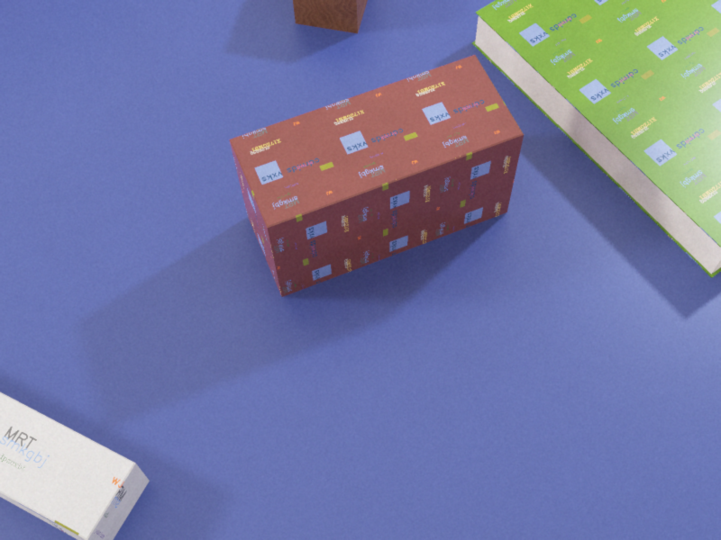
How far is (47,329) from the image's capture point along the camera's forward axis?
628 millimetres

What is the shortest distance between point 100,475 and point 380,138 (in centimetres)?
25.2

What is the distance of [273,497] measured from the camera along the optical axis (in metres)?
0.574

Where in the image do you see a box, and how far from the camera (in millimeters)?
(378,173), 571 millimeters

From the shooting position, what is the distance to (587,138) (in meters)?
0.672

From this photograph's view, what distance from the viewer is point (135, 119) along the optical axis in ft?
2.314

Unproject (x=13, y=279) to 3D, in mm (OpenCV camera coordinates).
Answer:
(-230, 6, 646)

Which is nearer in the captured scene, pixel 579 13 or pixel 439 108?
pixel 439 108

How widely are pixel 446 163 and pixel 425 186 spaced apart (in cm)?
2.2

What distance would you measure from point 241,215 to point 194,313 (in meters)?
0.078

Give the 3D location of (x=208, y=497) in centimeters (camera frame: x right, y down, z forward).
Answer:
(-9.0, 13.4, 57.5)

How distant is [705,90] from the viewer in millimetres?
664

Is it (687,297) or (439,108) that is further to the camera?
(687,297)

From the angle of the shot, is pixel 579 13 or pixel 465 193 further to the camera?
pixel 579 13

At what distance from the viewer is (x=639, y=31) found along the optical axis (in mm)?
689

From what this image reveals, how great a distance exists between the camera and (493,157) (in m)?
0.591

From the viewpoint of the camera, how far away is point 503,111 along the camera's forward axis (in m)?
0.589

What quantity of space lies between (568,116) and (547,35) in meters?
0.062
